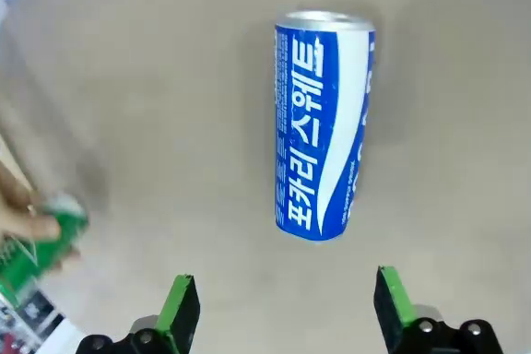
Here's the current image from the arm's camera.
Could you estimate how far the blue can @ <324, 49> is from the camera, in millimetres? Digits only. 144
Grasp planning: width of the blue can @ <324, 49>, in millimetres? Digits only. 49
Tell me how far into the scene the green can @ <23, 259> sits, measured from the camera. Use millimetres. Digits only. 263
